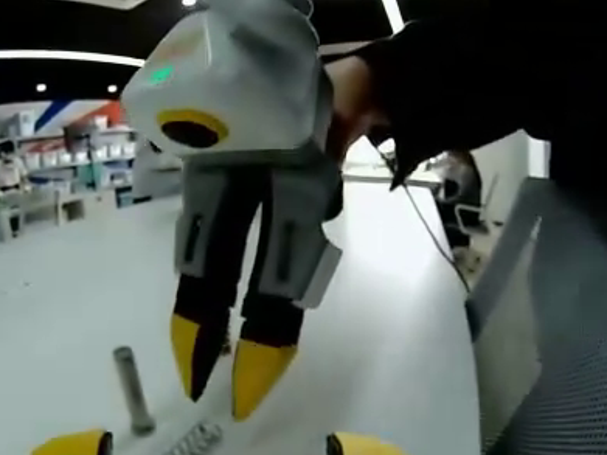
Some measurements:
(1) I'm trying to figure out how much farther back point [497, 160] is than point [11, 345]. Any idea?
Solution: Roughly 3.757 metres.
(2) Checking: how far is point [180, 328] from point [497, 160]?
Solution: Roughly 4.854 metres.
(3) Distance of point [238, 112] from the lens?
Solution: Roughly 0.105 metres.
